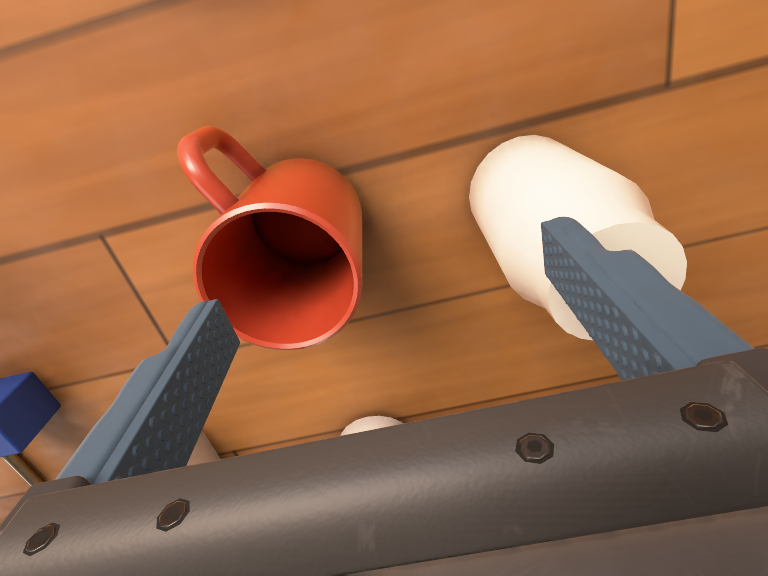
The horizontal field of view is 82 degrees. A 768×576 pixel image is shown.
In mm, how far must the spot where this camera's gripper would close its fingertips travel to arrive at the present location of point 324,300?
111

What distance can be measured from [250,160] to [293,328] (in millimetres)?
99

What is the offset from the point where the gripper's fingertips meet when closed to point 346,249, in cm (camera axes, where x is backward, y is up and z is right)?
(-4.9, 1.7, -1.6)

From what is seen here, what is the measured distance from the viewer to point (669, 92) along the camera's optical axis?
0.26 m

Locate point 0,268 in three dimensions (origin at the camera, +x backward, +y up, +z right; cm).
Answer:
(-30.9, 1.4, -26.8)

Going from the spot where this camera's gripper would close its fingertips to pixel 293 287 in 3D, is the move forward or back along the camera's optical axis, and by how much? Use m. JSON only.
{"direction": "forward", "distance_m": 0.125}

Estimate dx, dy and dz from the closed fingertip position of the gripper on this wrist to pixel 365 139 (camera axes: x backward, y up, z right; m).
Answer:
(-0.119, 0.091, -0.010)

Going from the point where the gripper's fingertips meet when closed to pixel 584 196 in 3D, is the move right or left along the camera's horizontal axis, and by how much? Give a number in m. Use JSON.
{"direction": "right", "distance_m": 0.085}

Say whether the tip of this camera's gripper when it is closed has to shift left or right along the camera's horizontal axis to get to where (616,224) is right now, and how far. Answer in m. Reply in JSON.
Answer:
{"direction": "right", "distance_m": 0.087}

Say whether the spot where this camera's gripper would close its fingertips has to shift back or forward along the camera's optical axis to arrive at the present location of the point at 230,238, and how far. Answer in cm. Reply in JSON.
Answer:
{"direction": "forward", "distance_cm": 9.5}

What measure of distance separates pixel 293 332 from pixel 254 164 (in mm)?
99

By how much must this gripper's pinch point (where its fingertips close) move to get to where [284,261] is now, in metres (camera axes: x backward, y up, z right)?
(-0.148, 0.017, -0.067)

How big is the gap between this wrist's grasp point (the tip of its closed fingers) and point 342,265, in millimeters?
131

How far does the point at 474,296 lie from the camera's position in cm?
32.9

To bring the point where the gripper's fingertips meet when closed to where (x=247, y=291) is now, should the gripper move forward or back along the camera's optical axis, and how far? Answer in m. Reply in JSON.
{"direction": "forward", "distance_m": 0.099}

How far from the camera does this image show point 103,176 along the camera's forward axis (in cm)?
27.9

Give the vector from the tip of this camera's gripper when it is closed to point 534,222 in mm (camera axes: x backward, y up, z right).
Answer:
(-39, 28, 67)

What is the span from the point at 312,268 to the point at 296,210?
10.9cm

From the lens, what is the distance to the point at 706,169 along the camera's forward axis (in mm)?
285

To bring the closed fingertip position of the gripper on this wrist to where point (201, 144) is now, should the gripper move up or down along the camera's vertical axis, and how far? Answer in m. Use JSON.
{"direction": "up", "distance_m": 0.067}
